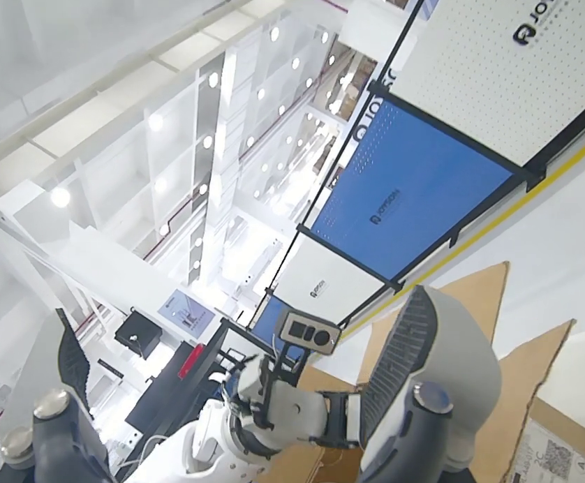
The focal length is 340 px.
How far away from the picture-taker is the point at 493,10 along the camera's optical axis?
1.824 metres

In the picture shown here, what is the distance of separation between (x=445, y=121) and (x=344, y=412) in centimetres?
233.4

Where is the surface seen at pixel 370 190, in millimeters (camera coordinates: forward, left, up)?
(2805, -592, 362)

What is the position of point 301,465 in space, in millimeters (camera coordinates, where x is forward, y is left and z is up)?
(548, -15, -386)

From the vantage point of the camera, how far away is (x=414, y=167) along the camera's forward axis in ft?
8.344

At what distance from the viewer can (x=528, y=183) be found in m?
2.299

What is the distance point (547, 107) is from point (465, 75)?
46.3 centimetres

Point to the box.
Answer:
(552, 465)

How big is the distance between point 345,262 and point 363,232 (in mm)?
380

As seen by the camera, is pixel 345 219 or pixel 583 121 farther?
pixel 345 219

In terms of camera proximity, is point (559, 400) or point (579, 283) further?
point (579, 283)

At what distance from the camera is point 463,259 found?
2.504 m

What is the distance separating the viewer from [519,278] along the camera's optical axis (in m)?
1.820

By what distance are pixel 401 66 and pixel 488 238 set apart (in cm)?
122.2

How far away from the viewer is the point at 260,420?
0.929 feet

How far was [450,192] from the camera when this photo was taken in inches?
100.31

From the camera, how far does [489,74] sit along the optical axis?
2016mm

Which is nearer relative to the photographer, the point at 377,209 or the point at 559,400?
the point at 559,400
